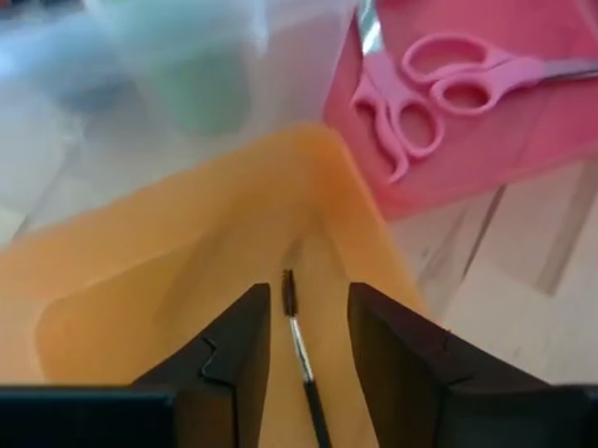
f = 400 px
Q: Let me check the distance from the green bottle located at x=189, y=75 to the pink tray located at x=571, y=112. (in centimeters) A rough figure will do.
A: 22
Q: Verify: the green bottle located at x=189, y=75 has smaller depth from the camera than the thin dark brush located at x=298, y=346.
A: no
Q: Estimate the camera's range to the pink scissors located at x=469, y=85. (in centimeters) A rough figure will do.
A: 23
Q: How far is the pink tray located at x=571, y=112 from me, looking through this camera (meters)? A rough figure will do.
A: 0.23
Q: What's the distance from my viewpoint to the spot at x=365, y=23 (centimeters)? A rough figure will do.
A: 24
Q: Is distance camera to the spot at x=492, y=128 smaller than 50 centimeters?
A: yes
